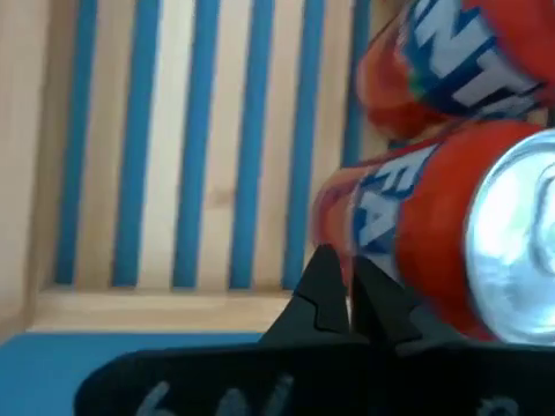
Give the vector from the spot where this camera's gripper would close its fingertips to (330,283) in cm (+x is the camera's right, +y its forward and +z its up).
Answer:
(-1.1, -2.7, 0.2)

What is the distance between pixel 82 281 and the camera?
16.8cm

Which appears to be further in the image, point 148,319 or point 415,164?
point 148,319

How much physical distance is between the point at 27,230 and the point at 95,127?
0.05 m

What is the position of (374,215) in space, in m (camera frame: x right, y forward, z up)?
(0.031, 0.117, -0.002)

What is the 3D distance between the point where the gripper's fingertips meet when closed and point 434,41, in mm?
80

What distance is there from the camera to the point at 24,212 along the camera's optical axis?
5.84 inches

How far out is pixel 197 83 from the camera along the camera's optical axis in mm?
180

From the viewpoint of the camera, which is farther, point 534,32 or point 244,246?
point 244,246

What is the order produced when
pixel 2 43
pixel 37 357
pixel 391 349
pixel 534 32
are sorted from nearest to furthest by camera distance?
pixel 391 349 < pixel 534 32 < pixel 2 43 < pixel 37 357

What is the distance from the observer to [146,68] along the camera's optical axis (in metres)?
0.18

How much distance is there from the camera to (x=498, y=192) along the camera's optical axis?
3.27 inches

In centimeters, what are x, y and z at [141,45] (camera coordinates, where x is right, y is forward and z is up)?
(-6.1, 17.6, 7.4)

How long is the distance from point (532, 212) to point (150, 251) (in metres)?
0.15

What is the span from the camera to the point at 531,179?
0.277 ft

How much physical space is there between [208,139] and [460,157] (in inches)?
4.68

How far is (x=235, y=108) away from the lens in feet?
0.59

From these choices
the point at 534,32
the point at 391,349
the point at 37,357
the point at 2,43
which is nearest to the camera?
the point at 391,349

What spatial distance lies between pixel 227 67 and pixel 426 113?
9.6 cm

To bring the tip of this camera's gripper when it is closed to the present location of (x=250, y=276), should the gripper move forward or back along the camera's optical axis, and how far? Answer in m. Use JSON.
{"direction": "forward", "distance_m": 0.071}

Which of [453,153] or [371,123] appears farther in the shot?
[371,123]

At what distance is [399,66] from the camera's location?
143 millimetres

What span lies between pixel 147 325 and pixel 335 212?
3.60 inches

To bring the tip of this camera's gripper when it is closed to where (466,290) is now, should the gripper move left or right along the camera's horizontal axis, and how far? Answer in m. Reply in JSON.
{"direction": "right", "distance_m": 0.022}

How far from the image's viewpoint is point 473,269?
3.22 inches

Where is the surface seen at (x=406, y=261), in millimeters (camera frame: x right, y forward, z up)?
(35, 100, -15)

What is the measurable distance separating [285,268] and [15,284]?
105mm
